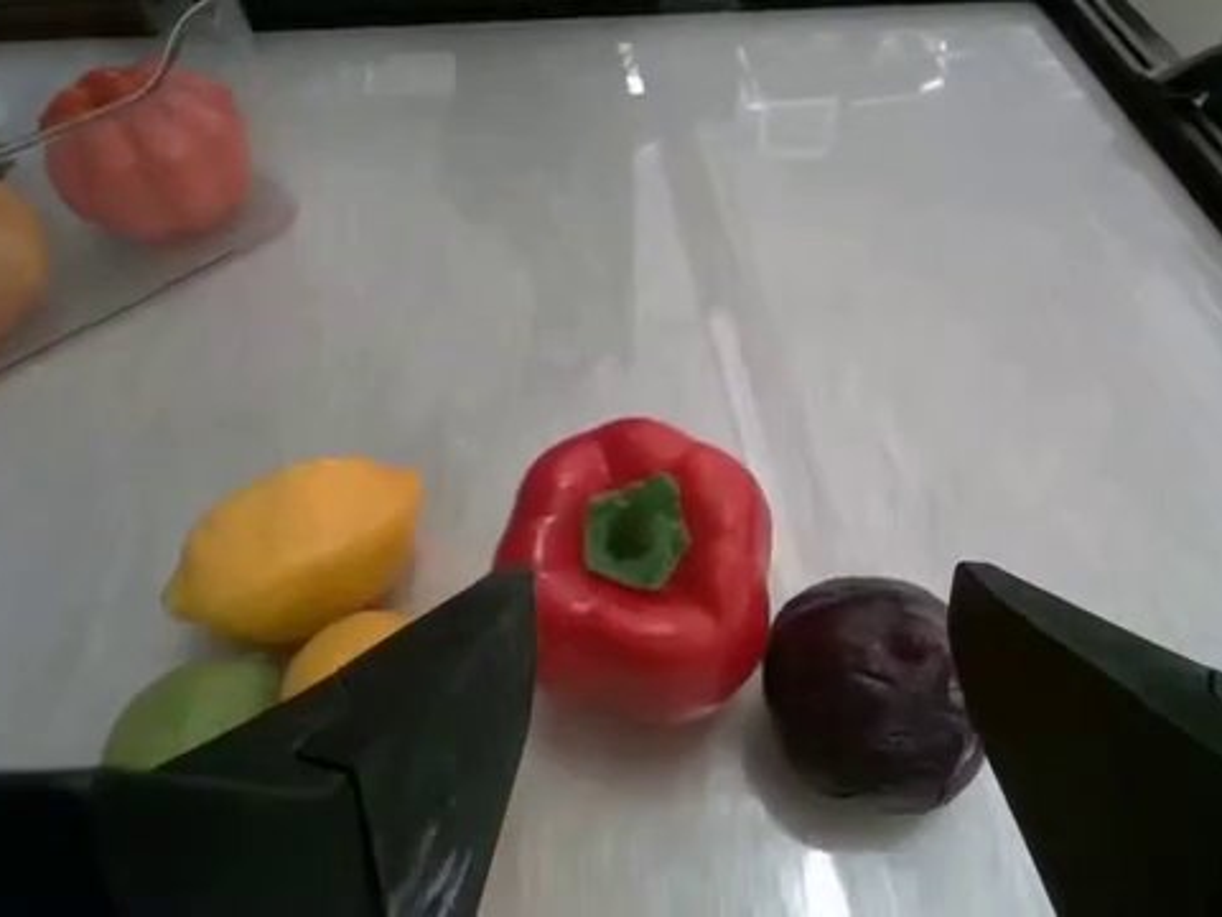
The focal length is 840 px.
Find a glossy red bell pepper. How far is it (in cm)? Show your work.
Position in the image: (637, 561)
Endpoints: (627, 713), (636, 418)
Span in pixels = √((636 - 627)² + (713 - 418)²) = 295 px
Real span ≈ 7.6 cm
Depth = focal length · real span / span in pixels = 840 · 7.6 / 295 = 21.6 cm
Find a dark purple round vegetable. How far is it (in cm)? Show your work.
Position in the image: (869, 689)
Endpoints: (836, 580), (896, 809)
Span in pixels = √((896 - 836)² + (809 - 580)²) = 237 px
Real span ≈ 6.0 cm
Depth = focal length · real span / span in pixels = 840 · 6.0 / 237 = 21.3 cm
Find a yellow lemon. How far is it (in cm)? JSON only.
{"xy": [301, 546], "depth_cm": 23.4}
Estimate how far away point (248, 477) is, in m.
0.30
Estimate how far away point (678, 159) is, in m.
0.41
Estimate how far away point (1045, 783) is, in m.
0.09
